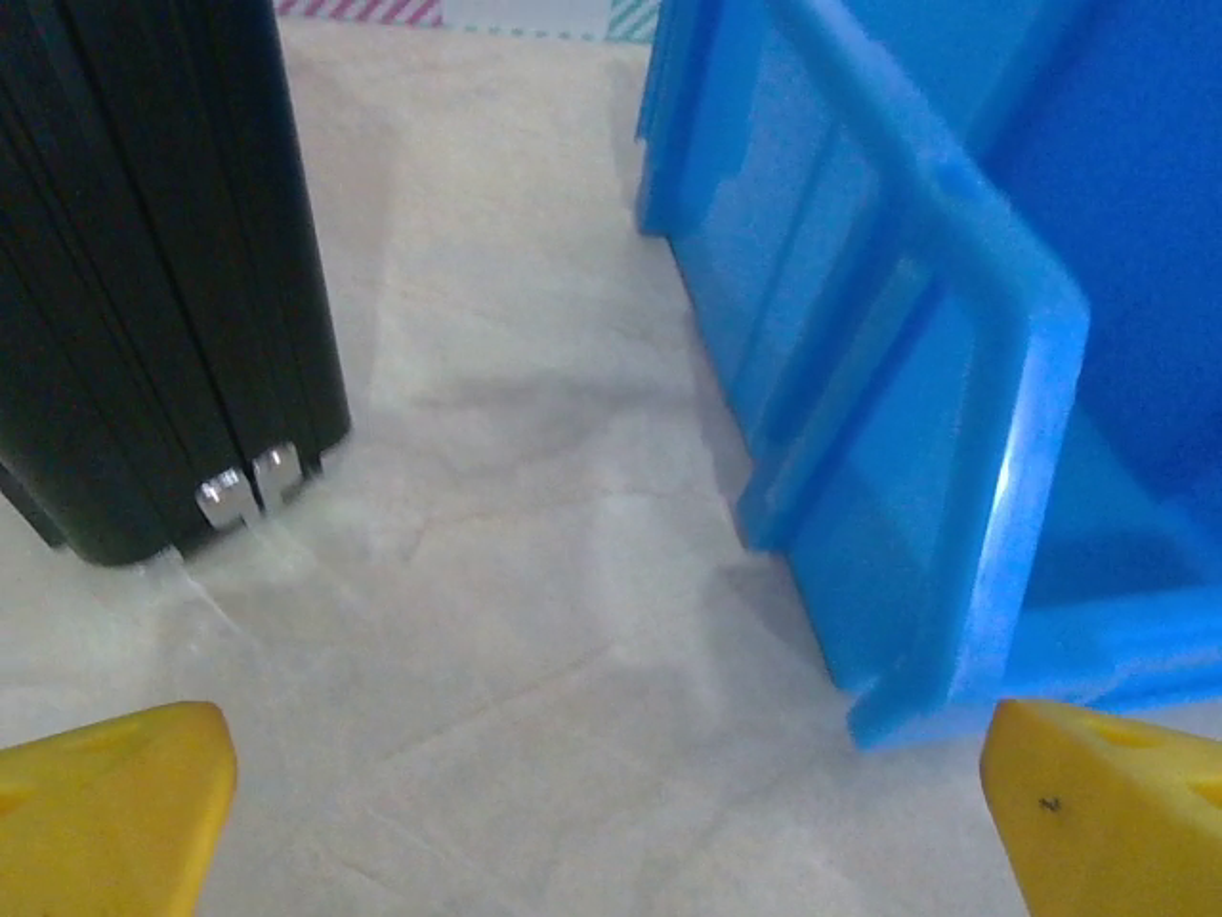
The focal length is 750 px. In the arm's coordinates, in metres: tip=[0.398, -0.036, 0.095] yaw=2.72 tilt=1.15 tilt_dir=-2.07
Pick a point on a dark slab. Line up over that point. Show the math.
Dark slab: pixel (172, 287)
Spot straight below the gripper: (544, 874)
Error right in the image ≈ -0.071 m
Error up in the image ≈ 0.068 m
Image right, in the arm's axes = (cos(yaw), sin(yaw)) = (cos(2.72), sin(2.72)) = (-0.912, 0.409)
Image up, in the arm's axes = (-sin(yaw), cos(yaw)) = (-0.409, -0.912)
Move = error right · image right + error up · image up = -0.071 · (-0.912, 0.409) + 0.068 · (-0.409, -0.912) = (0.037, -0.091) m
New position = tip + move = (0.398, -0.036) + (0.037, -0.091) = (0.435, -0.127) m
Distance to move = √(0.037² + (-0.091)²) = 0.098 m
Lined up before moving (within 0.02 m)? 0.098 ≥ 0.02, so no
